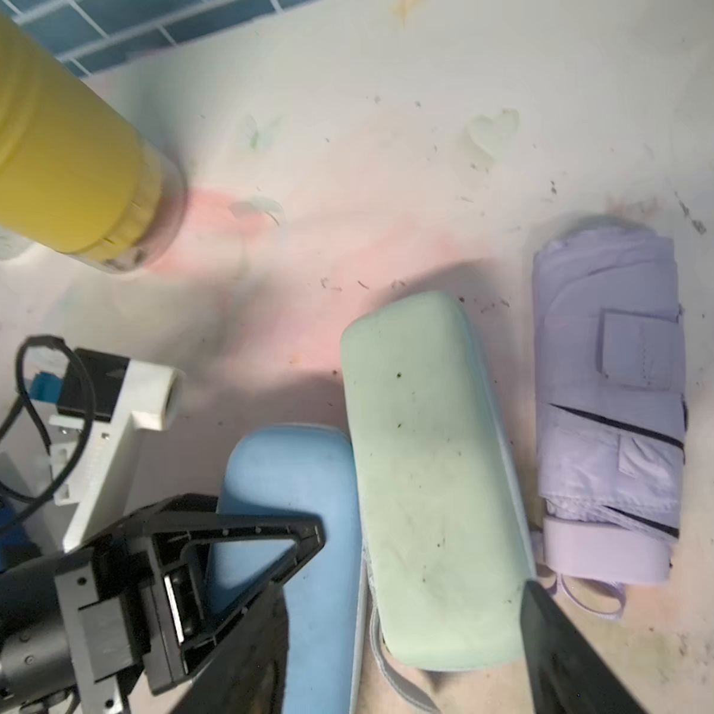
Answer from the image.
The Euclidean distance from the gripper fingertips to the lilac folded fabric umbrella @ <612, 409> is 14.0 centimetres.
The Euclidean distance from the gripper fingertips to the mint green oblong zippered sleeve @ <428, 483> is 10.3 centimetres.
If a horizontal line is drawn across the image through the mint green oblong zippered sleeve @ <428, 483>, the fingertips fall below it.
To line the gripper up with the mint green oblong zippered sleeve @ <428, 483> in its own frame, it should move 1.6 centimetres right and 4.7 centimetres down.
